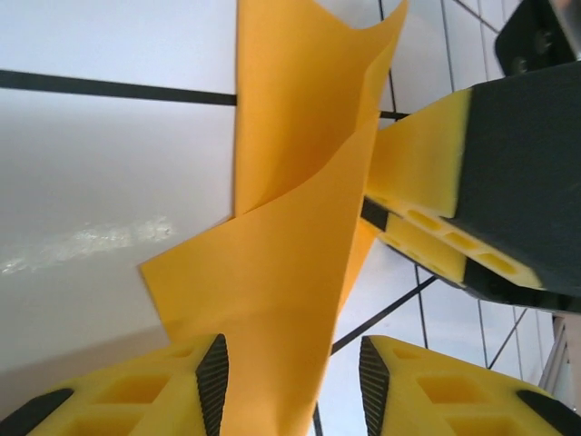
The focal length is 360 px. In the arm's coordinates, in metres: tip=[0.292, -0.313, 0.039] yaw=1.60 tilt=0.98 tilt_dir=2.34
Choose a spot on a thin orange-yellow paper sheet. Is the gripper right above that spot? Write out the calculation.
Thin orange-yellow paper sheet: pixel (263, 281)
Spot straight below the gripper: (234, 338)
Offset right in the picture ≈ 0.009 m
Offset up in the picture ≈ 0.018 m
Picture right, in the arm's axes = (cos(yaw), sin(yaw)) = (cos(1.60), sin(1.60)) = (-0.029, 1.000)
Picture up, in the arm's axes = (-sin(yaw), cos(yaw)) = (-1.000, -0.029)
Move = offset right * picture right + offset up * picture up = 0.009 * (-0.029, 1.000) + 0.018 * (-1.000, -0.029) = (-0.018, 0.008) m
Target = tip + move = (0.292, -0.313) + (-0.018, 0.008) = (0.274, -0.305) m
Distance to move = sqrt((-0.018)^2 + 0.008^2) = 0.01970 m
Lined up (within 0.02 m)? 0.01970 < 0.02, so yes
